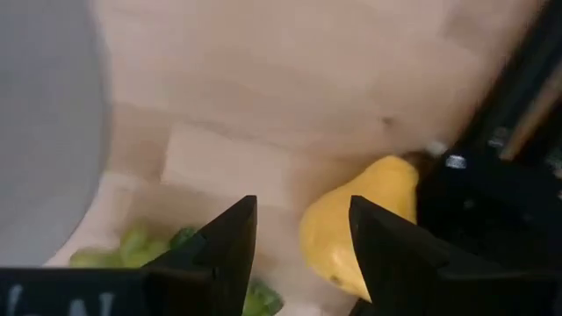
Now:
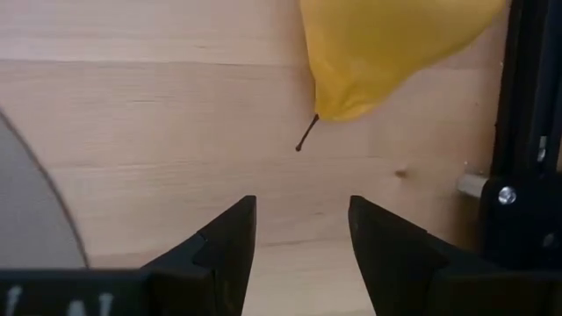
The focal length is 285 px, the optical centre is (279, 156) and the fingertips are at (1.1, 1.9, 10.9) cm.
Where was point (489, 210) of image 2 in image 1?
[439, 170]
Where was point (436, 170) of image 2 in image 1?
[415, 127]
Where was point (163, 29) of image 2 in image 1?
out of view
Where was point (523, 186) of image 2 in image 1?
[472, 160]
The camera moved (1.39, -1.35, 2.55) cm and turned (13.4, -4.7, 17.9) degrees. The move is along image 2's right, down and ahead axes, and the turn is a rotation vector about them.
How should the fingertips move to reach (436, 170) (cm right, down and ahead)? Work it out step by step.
In image 1: (415, 127)
Lens distortion: small
Corrected for the turn = (415, 127) rotated by (-13.4, 4.7, -17.9) degrees = (437, 148)
Shift in y = 148 - 170 = -22 px
Pixels from centre = 148 - 156 = -8 px
Depth = (focal length * move down - pixels from centre * move ahead) / shift = (285 * (-1.35) - (-8) * 2.55) / (-22) = (-384.75 - (-20.4)) / (-22) = -364.35 / (-22) = 16.6 cm
Right of the camera ≈ 9.3 cm
Down from the camera ≈ 0.8 cm
From the fingertips = (right, down, depth) - fingertips = (9.3, 0.8, 16.6) - (1.1, 1.9, 10.9) = (8.2, -1.1, 5.7) cm
Would closing now pinch that exact spot? no
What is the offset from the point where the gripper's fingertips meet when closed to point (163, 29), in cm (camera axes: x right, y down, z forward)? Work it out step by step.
In image 1: out of view, so can't triangulate
Depth ≈ 12.9 cm
Right of the camera = (x - centre x) * depth / focal length = (163 - 279) * 12.9 / 285 = -5.3 cm
Down from the camera = (y - centre y) * depth / focal length = (29 - 156) * 12.9 / 285 = -5.7 cm
From the fingertips = (right, down, depth) - fingertips = (-5.3, -5.7, 12.9) - (1.1, 1.9, 10.9) = (-6.4, -7.6, 2.0) cm
Would closing now pinch that exact spot? no
